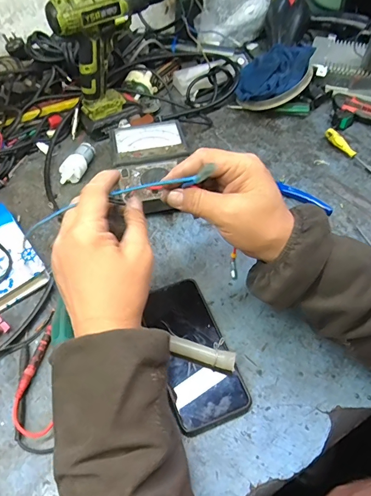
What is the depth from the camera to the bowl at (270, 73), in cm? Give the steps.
Edge pixels: (236, 101), (315, 49)
True span across the view ≈ 17.2 cm
Span in pixels = √((315 - 236)² + (101 - 49)²) = 95 px
Focal length ≈ 370 px
Depth = focal length · true span / span in pixels = 370 · 17.2 / 95 = 67.0 cm
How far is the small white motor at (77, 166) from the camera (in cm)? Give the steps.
Edge pixels: (89, 143), (62, 184)
True span across the view ≈ 7.8 cm
Span in pixels = √((89 - 62)² + (184 - 143)²) = 49 px
Depth = focal length · true span / span in pixels = 370 · 7.8 / 49 = 58.9 cm
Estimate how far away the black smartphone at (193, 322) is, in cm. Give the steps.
Edge pixels: (160, 287), (220, 424)
True span across the view ≈ 16.6 cm
Span in pixels = √((220 - 160)² + (424 - 287)²) = 150 px
Depth = focal length · true span / span in pixels = 370 · 16.6 / 150 = 40.9 cm
